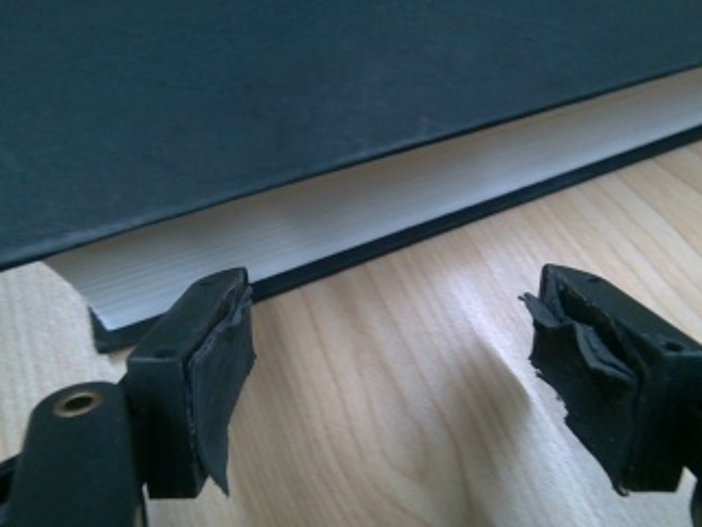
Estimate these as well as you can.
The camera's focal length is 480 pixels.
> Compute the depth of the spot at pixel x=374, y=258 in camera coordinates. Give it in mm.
123
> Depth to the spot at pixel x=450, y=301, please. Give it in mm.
119
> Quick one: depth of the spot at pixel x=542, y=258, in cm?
12.7
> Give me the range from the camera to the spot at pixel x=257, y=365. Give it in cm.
10.8
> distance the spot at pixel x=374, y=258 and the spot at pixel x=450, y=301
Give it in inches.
0.9
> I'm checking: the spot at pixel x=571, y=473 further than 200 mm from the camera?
no
